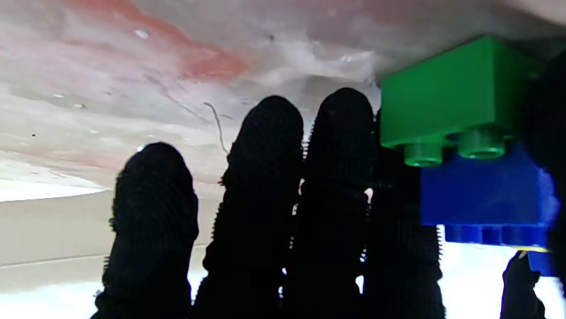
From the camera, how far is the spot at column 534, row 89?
7.6 cm
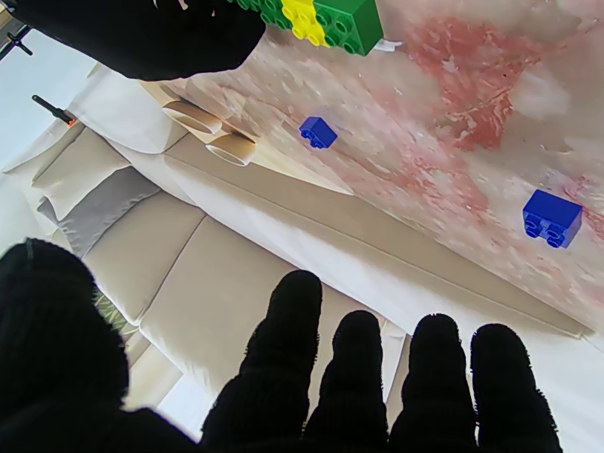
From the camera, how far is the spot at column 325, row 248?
58.0 cm
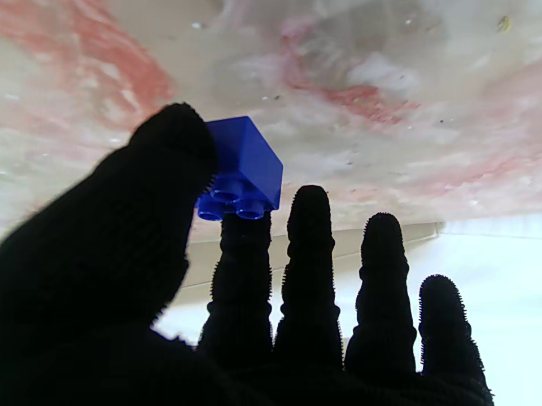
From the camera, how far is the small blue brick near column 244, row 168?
10.6 cm
